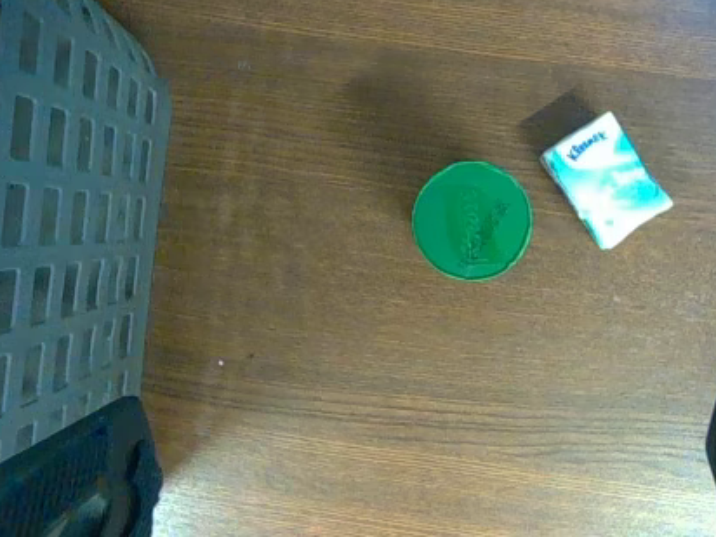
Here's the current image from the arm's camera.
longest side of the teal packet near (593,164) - 0.073 m
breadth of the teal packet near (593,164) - 0.050 m
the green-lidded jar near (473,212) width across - 0.066 m
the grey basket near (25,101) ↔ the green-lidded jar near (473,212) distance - 0.215 m
